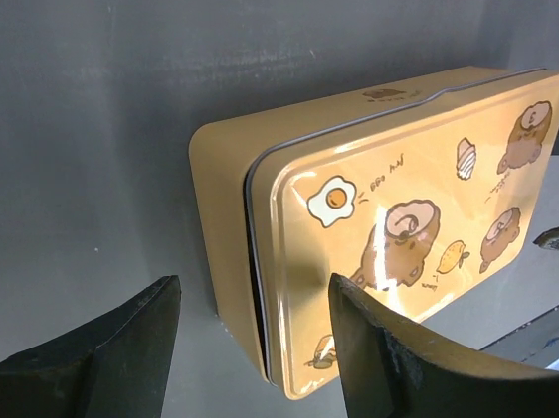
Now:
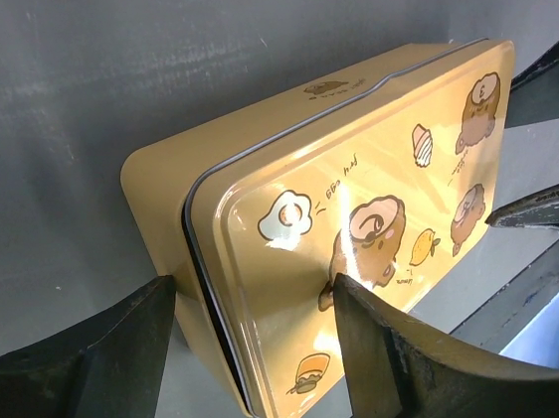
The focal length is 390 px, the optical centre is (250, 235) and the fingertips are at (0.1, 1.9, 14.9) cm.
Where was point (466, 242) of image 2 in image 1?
[495, 262]
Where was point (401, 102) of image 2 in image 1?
[451, 115]
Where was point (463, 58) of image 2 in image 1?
[518, 83]
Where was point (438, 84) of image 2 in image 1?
[489, 104]
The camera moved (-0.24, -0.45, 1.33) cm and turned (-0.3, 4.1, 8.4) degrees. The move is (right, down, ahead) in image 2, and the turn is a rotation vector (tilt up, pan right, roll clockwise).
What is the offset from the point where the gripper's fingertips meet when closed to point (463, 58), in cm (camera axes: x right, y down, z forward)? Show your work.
Same point in image 1: (518, 83)
Lens distortion: small
Without the rotation = (518, 83) rotated by (0.3, -4.1, -8.4) degrees = (456, 53)
Shift in x = 456 - 463 = -7 px, too small to triangulate
Depth by eye ~ 17.0 cm
Right of the camera ~ 9.4 cm
Down from the camera ~ -7.9 cm
From the fingertips = (right, down, depth) - fingertips = (9.4, -7.9, 17.0) - (0.1, 1.9, 14.9) = (9.3, -9.8, 2.1) cm
If I closed now, would that point be between the fingertips? no
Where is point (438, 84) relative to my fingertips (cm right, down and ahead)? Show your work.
Same point in image 1: (489, 104)
Lens distortion: small
Without the rotation = (489, 104) rotated by (0.3, -4.1, -8.4) degrees = (432, 76)
Shift in y = 76 - 84 = -8 px, too small to triangulate
Depth by eye ~ 15.6 cm
Right of the camera = (x - centre x) * depth / focal length = (438 - 250) * 15.6 / 390 = 7.5 cm
Down from the camera = (y - centre y) * depth / focal length = (84 - 235) * 15.6 / 390 = -6.0 cm
From the fingertips = (right, down, depth) - fingertips = (7.5, -6.0, 15.6) - (0.1, 1.9, 14.9) = (7.4, -7.9, 0.7) cm
If I closed now, would that point be between the fingertips? no
